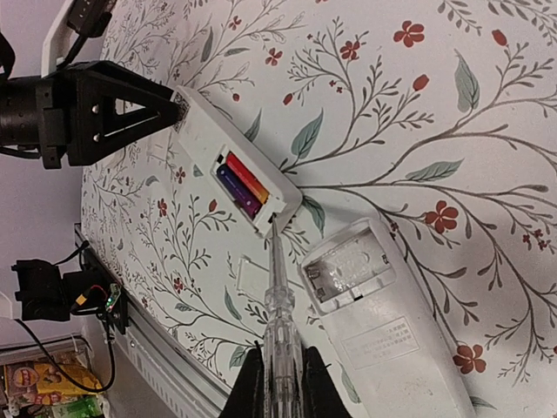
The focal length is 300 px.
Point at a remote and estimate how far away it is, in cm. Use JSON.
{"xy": [204, 131], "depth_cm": 19.9}
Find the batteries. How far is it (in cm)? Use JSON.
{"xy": [244, 182], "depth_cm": 17.7}
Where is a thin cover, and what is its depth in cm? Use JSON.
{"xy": [252, 278], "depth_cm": 20.1}
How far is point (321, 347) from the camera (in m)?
0.17
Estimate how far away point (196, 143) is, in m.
0.20
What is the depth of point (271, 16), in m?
0.18
